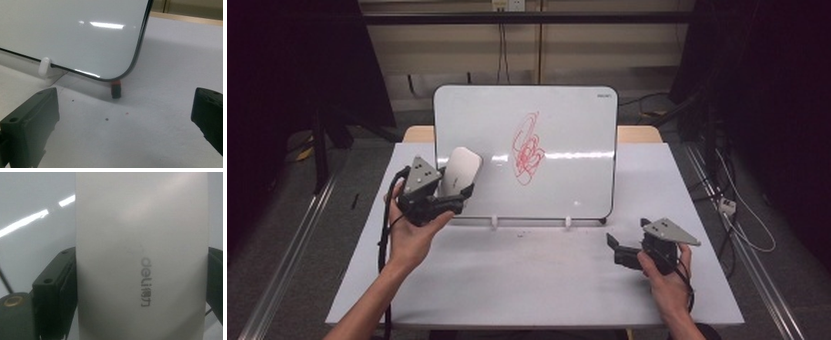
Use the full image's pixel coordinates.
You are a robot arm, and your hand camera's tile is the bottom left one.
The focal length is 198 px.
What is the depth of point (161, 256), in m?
0.09
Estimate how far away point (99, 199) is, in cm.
8.7
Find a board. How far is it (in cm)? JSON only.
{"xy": [11, 183], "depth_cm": 16.8}
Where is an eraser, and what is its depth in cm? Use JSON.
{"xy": [141, 252], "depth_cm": 8.7}
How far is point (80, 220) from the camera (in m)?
0.09
